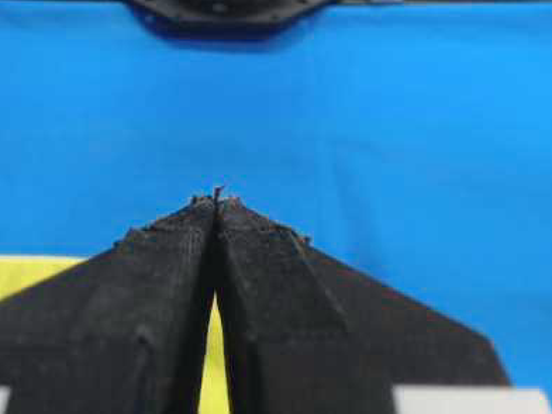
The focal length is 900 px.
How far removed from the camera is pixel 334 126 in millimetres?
537

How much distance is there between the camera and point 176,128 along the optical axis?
527 mm

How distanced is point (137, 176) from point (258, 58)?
137 mm

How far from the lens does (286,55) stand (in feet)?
1.929

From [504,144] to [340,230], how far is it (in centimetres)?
12.5

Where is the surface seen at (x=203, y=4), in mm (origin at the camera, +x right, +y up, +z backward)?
(-49, 138, -609)

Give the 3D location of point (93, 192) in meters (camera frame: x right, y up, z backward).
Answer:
(-0.099, 0.008, -0.483)

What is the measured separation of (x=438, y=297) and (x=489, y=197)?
0.376 m

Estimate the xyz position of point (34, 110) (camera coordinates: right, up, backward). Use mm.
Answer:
(-146, 58, -532)

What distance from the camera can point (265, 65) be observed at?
1.899 ft

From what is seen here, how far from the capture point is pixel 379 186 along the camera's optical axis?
501 mm

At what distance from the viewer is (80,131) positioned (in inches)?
20.44

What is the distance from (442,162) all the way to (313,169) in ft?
0.245

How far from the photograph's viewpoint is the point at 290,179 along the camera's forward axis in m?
0.502

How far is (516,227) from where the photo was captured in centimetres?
48.2

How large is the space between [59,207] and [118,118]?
0.268ft

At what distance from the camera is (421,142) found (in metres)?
0.530
